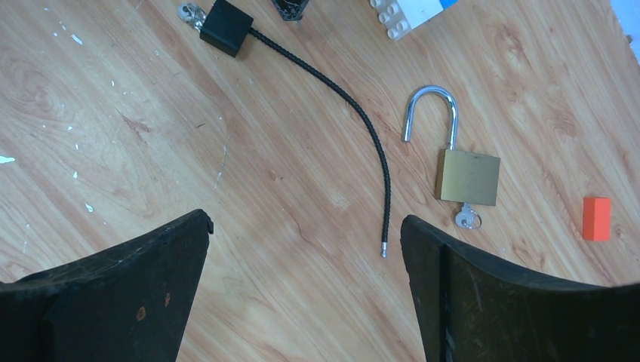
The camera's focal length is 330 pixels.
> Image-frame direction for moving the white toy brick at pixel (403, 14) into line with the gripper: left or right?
left
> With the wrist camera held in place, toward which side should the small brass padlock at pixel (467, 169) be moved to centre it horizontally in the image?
left
